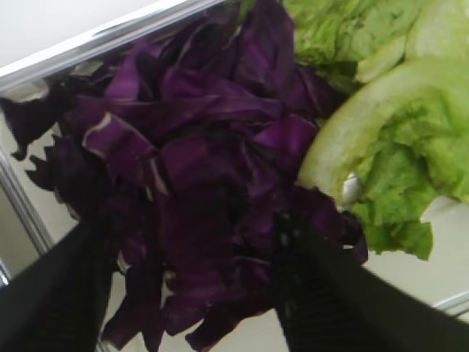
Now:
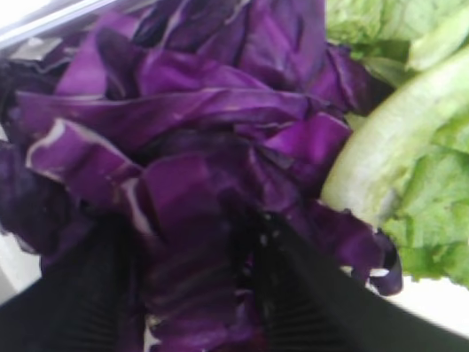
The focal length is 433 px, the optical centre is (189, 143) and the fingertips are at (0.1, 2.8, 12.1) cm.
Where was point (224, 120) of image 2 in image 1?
[222, 119]
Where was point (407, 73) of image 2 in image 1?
[355, 85]
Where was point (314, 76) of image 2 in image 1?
[287, 87]
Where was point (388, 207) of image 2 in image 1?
[354, 194]
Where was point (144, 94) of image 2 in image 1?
[165, 98]
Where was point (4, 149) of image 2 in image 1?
[64, 138]
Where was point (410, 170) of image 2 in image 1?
[368, 163]
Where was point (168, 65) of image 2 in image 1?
[182, 78]
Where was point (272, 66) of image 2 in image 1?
[256, 80]
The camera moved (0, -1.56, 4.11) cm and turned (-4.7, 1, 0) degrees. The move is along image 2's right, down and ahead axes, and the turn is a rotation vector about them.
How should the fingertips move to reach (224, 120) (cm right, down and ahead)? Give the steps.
Match in image 1: (222, 119)
Lens distortion: small
With the camera's turn undone = (222, 119) rotated by (4.7, -1, 0) degrees = (215, 83)
Parallax in y = 83 - 120 = -37 px
Pixels from centre = 83 - 143 = -60 px
Depth = (focal length · move down - pixels from centre · move ahead) / parallax = (433 · (-1.56) - (-60) · 4.11) / (-37) = (-675.48 - (-246.6)) / (-37) = -428.88 / (-37) = 11.6 cm
Right of the camera = (x - centre x) · depth / focal length = (224 - 189) · 11.6 / 433 = 0.9 cm
Down from the camera = (y - centre y) · depth / focal length = (120 - 143) · 11.6 / 433 = -0.6 cm
Offset = (right, down, depth) - fingertips = (0.9, -0.6, 11.6) - (0.1, 2.8, 12.1) = (0.8, -3.4, -0.5) cm
Between the fingers? no
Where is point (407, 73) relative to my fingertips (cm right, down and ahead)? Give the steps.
Match in image 1: (355, 85)
Lens distortion: small
With the camera's turn undone = (355, 85) rotated by (4.7, -1, 0) degrees = (349, 49)
Parallax in x = 349 - 407 = -58 px
Pixels from centre = 349 - 189 = 160 px
Depth = (focal length · move right - pixels from centre · move ahead) / parallax = (433 · 0 - 160 · 4.11) / (-58) = (0 - 657.6) / (-58) = -657.6 / (-58) = 11.3 cm
Right of the camera = (x - centre x) · depth / focal length = (407 - 189) · 11.3 / 433 = 5.7 cm
Down from the camera = (y - centre y) · depth / focal length = (73 - 143) · 11.3 / 433 = -1.8 cm
Offset = (right, down, depth) - fingertips = (5.7, -1.8, 11.3) - (0.1, 2.8, 12.1) = (5.6, -4.6, -0.8) cm
Between the fingers? no
